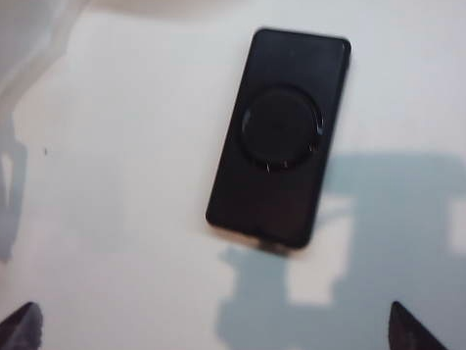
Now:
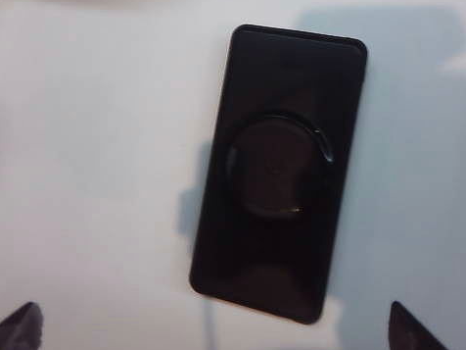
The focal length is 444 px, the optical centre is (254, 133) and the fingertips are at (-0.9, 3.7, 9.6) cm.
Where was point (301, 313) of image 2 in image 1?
[290, 237]
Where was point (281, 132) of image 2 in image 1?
[285, 99]
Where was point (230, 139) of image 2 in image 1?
[247, 104]
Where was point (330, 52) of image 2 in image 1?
[323, 45]
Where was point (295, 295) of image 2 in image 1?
[288, 224]
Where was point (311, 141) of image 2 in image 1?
[307, 106]
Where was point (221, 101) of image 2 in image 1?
[242, 79]
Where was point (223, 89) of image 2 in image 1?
[244, 71]
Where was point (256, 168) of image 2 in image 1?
[265, 124]
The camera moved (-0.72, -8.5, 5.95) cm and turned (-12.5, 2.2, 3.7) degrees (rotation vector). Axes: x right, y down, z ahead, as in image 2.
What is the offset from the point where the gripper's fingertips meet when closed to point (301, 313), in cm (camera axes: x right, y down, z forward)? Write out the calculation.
Match in image 1: (290, 237)
Lens distortion: small
Corrected for the turn = (290, 237) rotated by (12.5, -2.2, -3.7) degrees = (275, 136)
Shift in y = 136 - 313 = -177 px
Pixels from centre = 136 - 133 = 3 px
Depth = (focal length * move down - pixels from centre * move ahead) / shift = (444 * (-8.5) - 3 * 5.95) / (-177) = (-3774 - 17.85) / (-177) = -3791.85 / (-177) = 21.4 cm
Right of the camera = (x - centre x) * depth / focal length = (301 - 254) * 21.4 / 444 = 2.3 cm
Down from the camera = (y - centre y) * depth / focal length = (313 - 133) * 21.4 / 444 = 8.7 cm
From the fingertips = (right, down, depth) - fingertips = (2.3, 8.7, 21.4) - (-0.9, 3.7, 9.6) = (3.2, 5.0, 11.8) cm
Between the fingers? no
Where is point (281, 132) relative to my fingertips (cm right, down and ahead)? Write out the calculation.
Match in image 1: (285, 99)
Lens distortion: small
Corrected for the turn = (285, 99) rotated by (12.5, -2.2, -3.7) degrees = (263, -3)
Shift in y = -3 - 132 = -135 px
Pixels from centre = -3 - 133 = -136 px
Depth = (focal length * move down - pixels from centre * move ahead) / shift = (444 * (-8.5) - (-136) * 5.95) / (-135) = (-3774 - (-809.2)) / (-135) = -2964.8 / (-135) = 22.0 cm
Right of the camera = (x - centre x) * depth / focal length = (281 - 254) * 22.0 / 444 = 1.3 cm
Down from the camera = (y - centre y) * depth / focal length = (132 - 133) * 22.0 / 444 = 0.0 cm
From the fingertips = (right, down, depth) - fingertips = (1.3, 0.0, 22.0) - (-0.9, 3.7, 9.6) = (2.2, -3.7, 12.4) cm
Between the fingers? no
